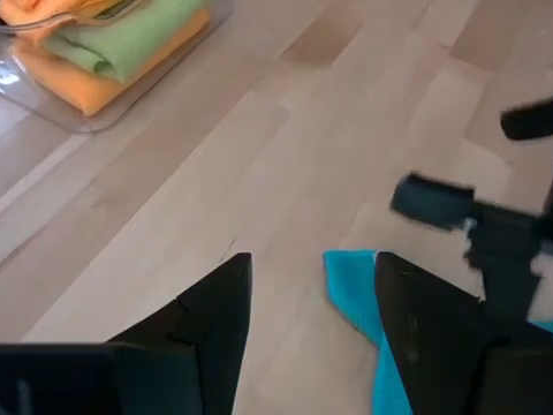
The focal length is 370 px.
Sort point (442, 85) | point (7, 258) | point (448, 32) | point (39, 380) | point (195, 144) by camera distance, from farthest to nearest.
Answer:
point (448, 32)
point (442, 85)
point (195, 144)
point (7, 258)
point (39, 380)

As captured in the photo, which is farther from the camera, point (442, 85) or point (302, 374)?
point (442, 85)

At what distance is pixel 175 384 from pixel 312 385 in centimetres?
19.9

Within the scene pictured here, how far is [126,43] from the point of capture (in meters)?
0.299

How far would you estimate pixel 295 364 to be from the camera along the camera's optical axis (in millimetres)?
232

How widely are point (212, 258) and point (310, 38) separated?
0.852 ft

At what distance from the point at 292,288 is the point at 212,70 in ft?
0.737

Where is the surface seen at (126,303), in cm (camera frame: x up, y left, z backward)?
(-6.4, 9.9, -24.5)

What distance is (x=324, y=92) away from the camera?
1.153ft

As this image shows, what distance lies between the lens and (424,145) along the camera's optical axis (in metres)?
0.326

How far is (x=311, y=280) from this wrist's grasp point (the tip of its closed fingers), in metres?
0.154

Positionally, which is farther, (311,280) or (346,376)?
(311,280)

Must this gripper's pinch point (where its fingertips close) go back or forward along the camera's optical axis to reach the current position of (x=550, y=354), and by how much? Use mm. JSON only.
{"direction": "back", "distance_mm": 62}

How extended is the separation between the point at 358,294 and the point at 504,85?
275 millimetres

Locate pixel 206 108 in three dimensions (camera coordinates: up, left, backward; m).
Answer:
(0.088, 0.062, -0.334)

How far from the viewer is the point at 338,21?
40.7cm

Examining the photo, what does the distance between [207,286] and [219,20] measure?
383mm

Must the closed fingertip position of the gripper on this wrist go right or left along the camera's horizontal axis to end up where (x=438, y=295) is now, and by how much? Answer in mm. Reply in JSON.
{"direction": "right", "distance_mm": 23}

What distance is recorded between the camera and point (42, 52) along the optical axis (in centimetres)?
29.7

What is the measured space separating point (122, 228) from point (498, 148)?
322 mm

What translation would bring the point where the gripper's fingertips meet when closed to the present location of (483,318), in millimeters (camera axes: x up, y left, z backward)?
(0, -27, 42)

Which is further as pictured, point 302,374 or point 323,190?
point 323,190

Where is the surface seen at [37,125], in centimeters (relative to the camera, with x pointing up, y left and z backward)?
(7.0, 20.3, -31.6)

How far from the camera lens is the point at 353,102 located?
347mm

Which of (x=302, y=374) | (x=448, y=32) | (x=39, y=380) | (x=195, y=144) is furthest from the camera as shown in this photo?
(x=448, y=32)

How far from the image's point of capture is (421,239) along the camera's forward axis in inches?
11.02

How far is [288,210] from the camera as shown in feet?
0.940
